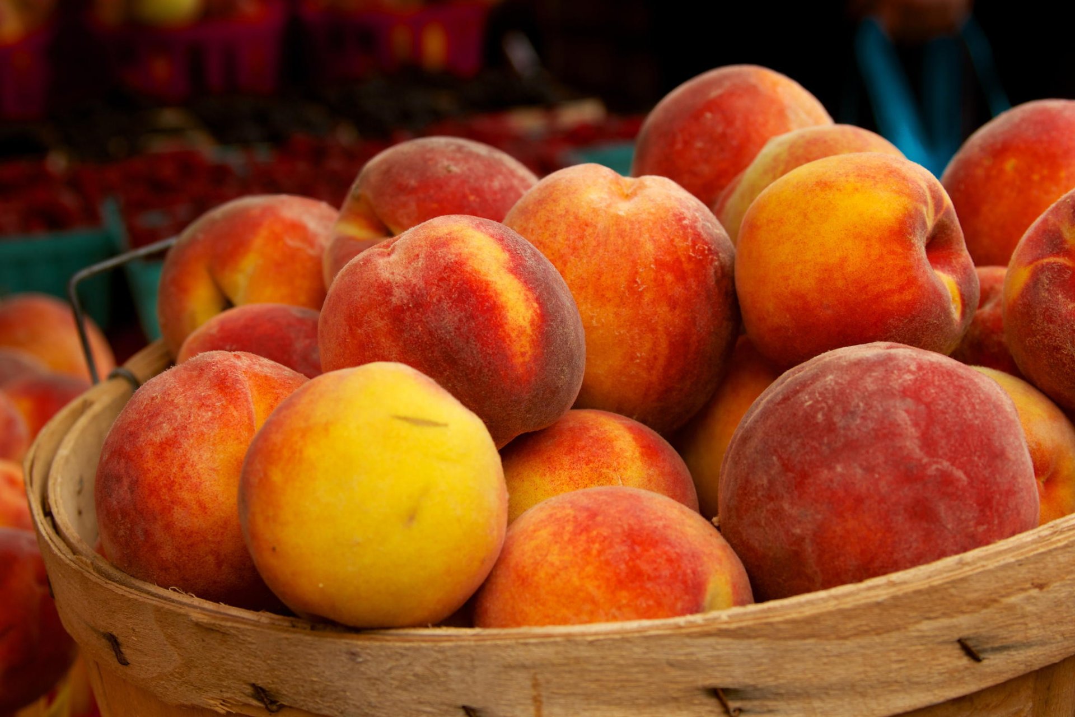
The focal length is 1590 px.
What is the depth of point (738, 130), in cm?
52.6
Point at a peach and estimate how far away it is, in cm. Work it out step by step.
Pixel: (872, 469)
Edge pixels: (719, 507), (1022, 432)
Apparent span = sqrt((1022 - 719)^2 + (507 - 432)^2) = 312 px
Real span: about 7.6 cm
Distance = focal length * real span / apparent span = 1590 * 7.6 / 312 = 38.7 cm
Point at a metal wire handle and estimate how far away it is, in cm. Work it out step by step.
Pixel: (101, 270)
Edge pixels: (79, 339), (162, 238)
Apparent span = sqrt((162 - 79)^2 + (339 - 238)^2) = 131 px
Real span: about 4.4 cm
Distance = focal length * real span / apparent span = 1590 * 4.4 / 131 = 53.4 cm
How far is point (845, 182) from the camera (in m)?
0.43
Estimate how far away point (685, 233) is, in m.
0.45
